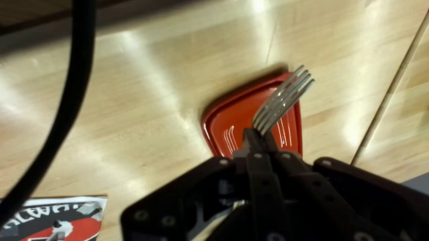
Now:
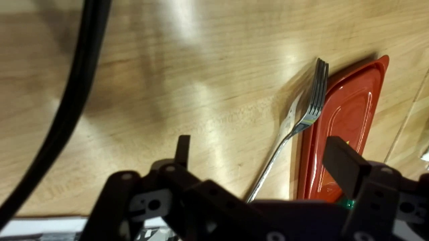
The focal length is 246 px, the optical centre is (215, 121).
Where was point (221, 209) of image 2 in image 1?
on the gripper
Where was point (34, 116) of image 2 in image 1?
out of view
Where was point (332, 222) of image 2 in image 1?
on the gripper
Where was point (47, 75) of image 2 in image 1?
out of view
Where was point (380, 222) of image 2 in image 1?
on the gripper
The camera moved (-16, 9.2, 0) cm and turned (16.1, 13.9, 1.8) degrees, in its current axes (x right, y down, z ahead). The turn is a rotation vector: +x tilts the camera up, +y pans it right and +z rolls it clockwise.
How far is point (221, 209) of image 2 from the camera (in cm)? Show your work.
In image 1: it moves with the camera, so can't triangulate
Estimated depth ≈ 8.2 cm
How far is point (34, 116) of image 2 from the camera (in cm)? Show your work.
In image 1: out of view, so can't triangulate
Estimated depth ≈ 13.2 cm
